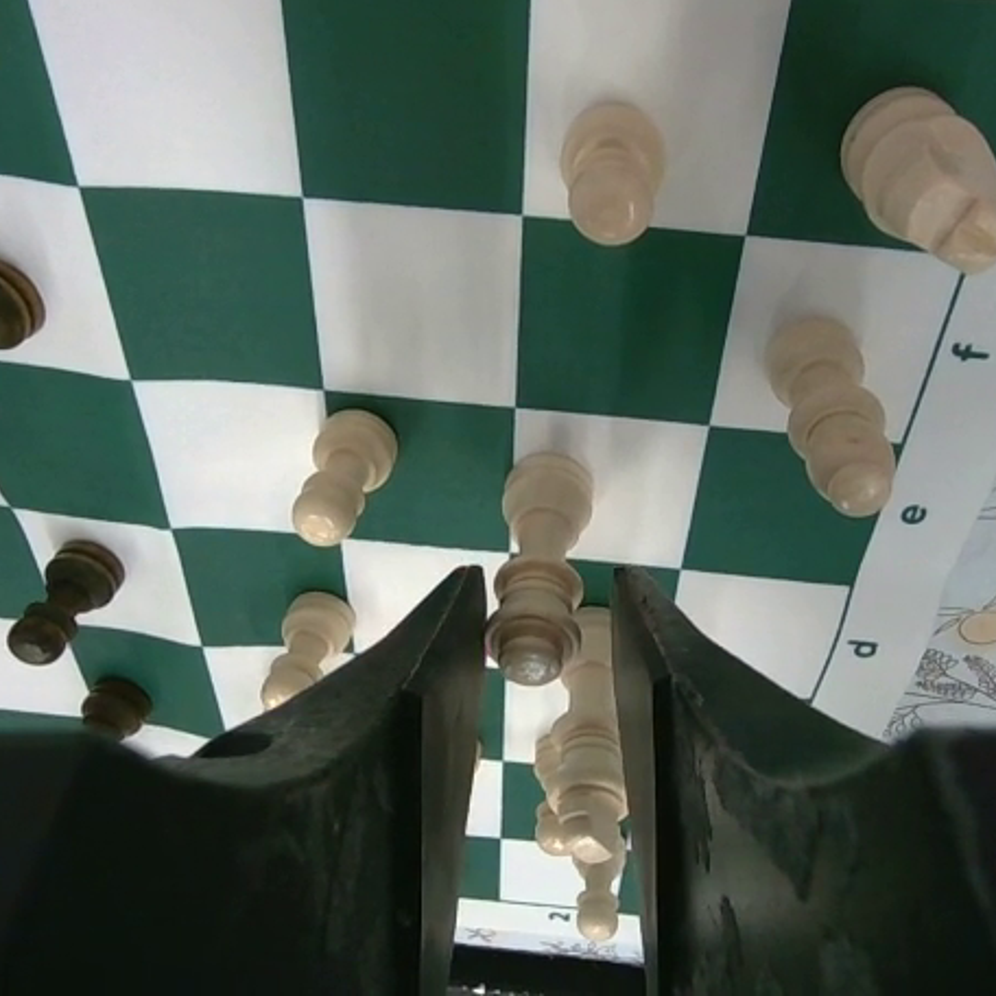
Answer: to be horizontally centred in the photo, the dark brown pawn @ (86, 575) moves right.
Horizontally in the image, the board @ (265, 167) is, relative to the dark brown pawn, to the right.
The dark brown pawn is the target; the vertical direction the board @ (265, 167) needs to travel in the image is down.
